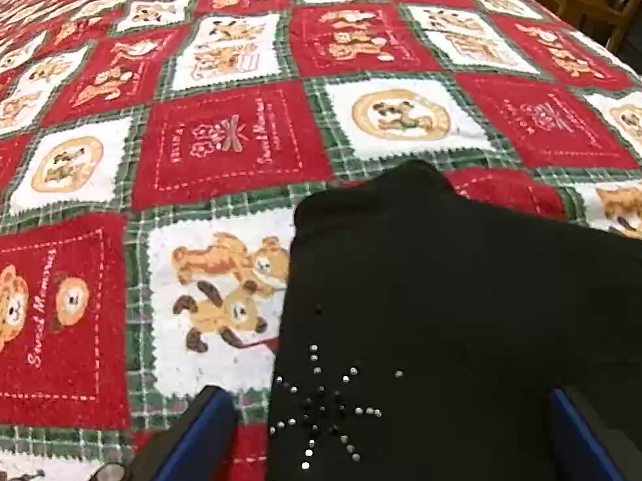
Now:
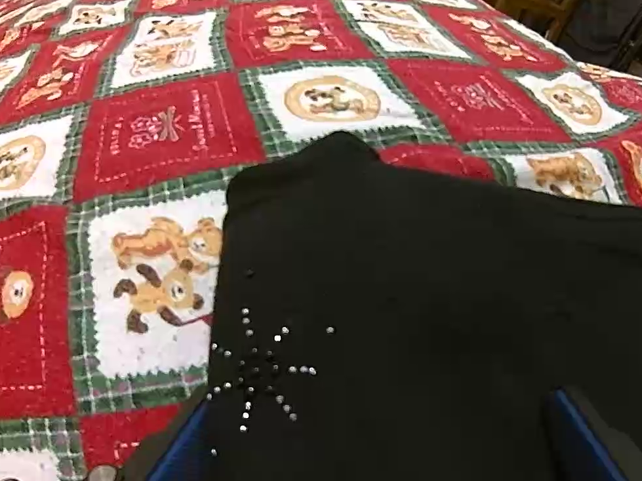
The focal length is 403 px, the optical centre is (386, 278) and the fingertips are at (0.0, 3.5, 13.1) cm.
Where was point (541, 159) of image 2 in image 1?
[610, 189]
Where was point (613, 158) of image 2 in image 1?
out of view
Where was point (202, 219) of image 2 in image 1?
[267, 238]
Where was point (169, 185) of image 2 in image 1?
[232, 199]
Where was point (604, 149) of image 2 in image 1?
out of view
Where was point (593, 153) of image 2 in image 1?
out of view
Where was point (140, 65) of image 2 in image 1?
[201, 67]
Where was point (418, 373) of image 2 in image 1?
[483, 420]
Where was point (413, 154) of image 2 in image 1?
[483, 179]
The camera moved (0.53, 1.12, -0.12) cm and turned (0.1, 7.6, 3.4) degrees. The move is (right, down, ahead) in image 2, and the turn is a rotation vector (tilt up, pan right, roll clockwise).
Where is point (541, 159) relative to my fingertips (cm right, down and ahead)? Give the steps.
Same point in image 1: (610, 189)
Lens distortion: too large to triangulate
Depth by eye: about 19.2 cm
Right of the camera: about 8.1 cm
Down from the camera: about -6.2 cm
From the fingertips = (right, down, depth) - fingertips = (8.1, -6.2, 19.2) - (0.0, 3.5, 13.1) = (8.1, -9.7, 6.1) cm
Would the fingertips close on that exact spot? no
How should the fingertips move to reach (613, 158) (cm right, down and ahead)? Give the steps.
Same point in image 1: out of view, so can't triangulate
Depth by eye: about 20.9 cm
Right of the camera: about 13.8 cm
Down from the camera: about -7.3 cm
From the fingertips = (right, down, depth) - fingertips = (13.8, -7.3, 20.9) - (0.0, 3.5, 13.1) = (13.8, -10.8, 7.8) cm
Would the fingertips close on that exact spot? no
